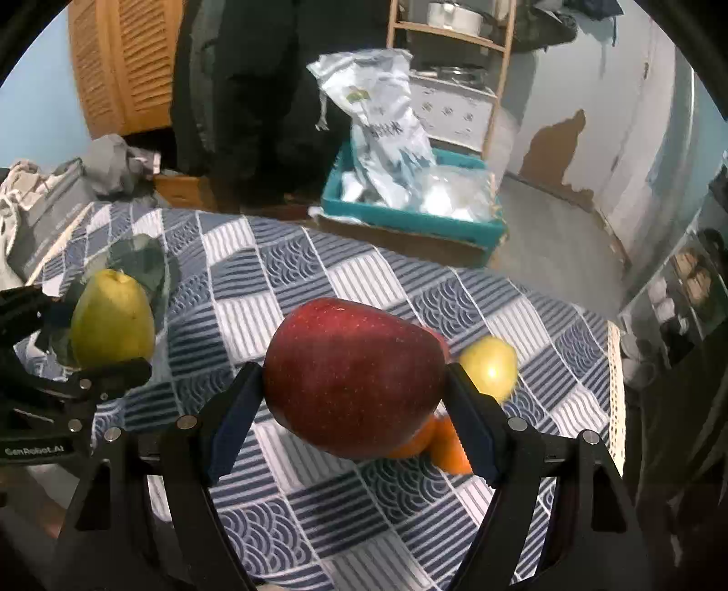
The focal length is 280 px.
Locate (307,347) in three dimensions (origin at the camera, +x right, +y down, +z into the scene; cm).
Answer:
(-1.5, 1.8, 9.2)

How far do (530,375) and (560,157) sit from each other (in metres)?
1.512

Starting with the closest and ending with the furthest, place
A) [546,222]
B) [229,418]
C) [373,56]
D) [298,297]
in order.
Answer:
[229,418] < [298,297] < [373,56] < [546,222]

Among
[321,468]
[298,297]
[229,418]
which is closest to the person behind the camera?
[229,418]

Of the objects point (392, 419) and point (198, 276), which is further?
point (198, 276)

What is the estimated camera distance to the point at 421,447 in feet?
0.678

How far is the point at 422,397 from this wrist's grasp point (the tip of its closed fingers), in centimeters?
4.7

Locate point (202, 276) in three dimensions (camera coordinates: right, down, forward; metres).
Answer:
(-0.197, -0.023, 0.333)

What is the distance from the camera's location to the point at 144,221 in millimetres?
411

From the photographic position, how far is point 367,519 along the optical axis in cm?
19.2

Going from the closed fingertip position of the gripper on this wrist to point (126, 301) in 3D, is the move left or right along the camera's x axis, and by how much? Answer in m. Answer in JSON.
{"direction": "left", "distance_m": 0.128}

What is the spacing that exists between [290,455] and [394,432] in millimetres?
193

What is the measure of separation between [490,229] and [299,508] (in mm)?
505

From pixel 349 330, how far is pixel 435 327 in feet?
0.825

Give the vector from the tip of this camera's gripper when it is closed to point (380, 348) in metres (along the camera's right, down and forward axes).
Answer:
(0.008, -0.019, -0.041)

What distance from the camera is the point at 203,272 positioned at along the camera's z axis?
0.337m

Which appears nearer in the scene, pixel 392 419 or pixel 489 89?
pixel 392 419

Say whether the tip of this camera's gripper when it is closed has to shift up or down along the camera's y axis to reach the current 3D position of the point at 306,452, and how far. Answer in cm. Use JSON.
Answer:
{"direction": "down", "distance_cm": 11.4}

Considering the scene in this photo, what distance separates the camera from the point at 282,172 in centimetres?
67.4

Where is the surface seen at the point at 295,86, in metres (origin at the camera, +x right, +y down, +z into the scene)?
(-0.123, -0.453, 0.479)

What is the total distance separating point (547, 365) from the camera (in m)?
0.285

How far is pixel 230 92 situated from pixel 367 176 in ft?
1.111

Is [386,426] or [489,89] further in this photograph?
[489,89]

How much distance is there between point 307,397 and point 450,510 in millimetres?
233

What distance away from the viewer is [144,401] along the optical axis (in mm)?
220

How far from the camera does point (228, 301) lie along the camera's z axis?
0.308m

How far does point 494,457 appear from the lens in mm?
58
